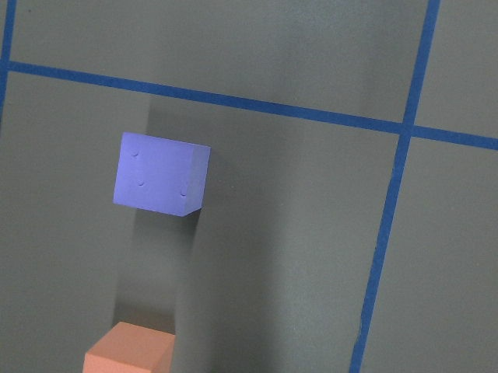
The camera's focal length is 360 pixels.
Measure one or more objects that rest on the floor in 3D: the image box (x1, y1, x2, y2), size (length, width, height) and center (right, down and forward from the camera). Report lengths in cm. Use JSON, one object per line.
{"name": "purple cube", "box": [114, 132, 210, 216], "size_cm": [6.5, 6.0, 6.0], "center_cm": [-7.3, -1.2, 32.4]}

